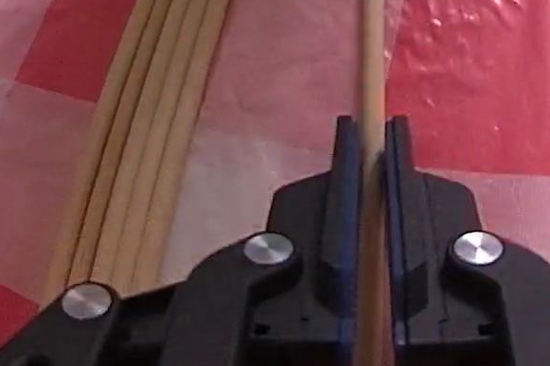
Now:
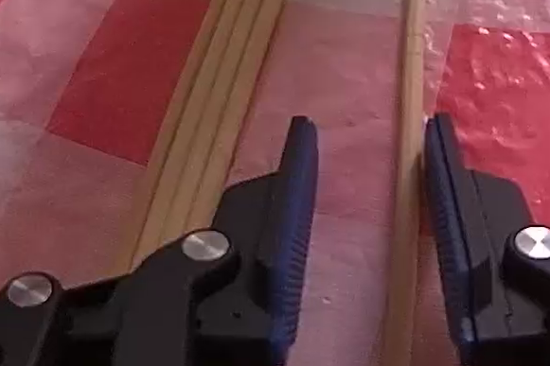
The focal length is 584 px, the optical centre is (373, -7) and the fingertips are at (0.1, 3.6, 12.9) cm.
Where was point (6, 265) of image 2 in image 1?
out of view
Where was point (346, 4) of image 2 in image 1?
out of view
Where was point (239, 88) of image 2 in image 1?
[206, 30]
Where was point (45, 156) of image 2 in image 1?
[16, 106]
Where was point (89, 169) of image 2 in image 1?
[60, 115]
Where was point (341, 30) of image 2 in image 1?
out of view
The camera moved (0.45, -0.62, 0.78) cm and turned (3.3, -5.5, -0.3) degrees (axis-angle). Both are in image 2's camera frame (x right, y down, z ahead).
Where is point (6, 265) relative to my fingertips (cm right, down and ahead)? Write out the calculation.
Match in image 1: out of view, so can't triangulate
Estimated depth ≈ 12.4 cm
Right of the camera ≈ -10.1 cm
Down from the camera ≈ 7.5 cm
Offset = (right, down, depth) - fingertips = (-10.1, 7.5, 12.4) - (0.1, 3.6, 12.9) = (-10.2, 3.9, -0.5) cm
If I closed now, would that point be between the fingertips? no
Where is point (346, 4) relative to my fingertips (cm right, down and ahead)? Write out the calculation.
Match in image 1: out of view, so can't triangulate
Estimated depth ≈ 16.1 cm
Right of the camera = (x - centre x) * depth / focal length = (346 - 373) * 16.1 / 584 = -0.7 cm
Down from the camera = (y - centre y) * depth / focal length = (4 - (-7)) * 16.1 / 584 = 0.3 cm
Offset = (right, down, depth) - fingertips = (-0.7, 0.3, 16.1) - (0.1, 3.6, 12.9) = (-0.8, -3.3, 3.2) cm
If I closed now, would that point be between the fingertips? no
